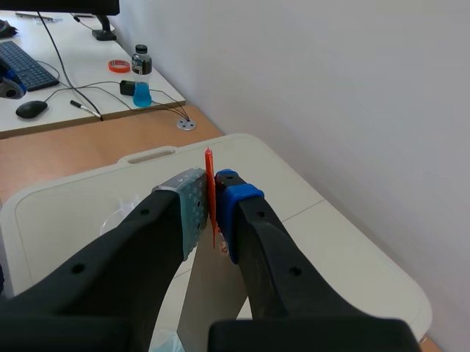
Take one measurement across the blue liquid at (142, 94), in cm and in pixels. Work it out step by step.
True size: about 8.9 cm
Edge pixels: (142, 82), (142, 106)
Size in the image = 106 - 82 = 24 px
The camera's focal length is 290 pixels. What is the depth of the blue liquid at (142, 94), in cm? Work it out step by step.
Distance from the camera = focal length * true size / size in the image = 290 * 8.9 / 24 = 107.5 cm
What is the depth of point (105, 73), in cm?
121.2
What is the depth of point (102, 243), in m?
0.073
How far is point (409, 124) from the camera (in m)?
0.574
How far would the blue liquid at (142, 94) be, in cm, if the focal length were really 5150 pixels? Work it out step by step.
Distance from the camera = focal length * true size / size in the image = 5150 * 8.9 / 24 = 1909.8 cm
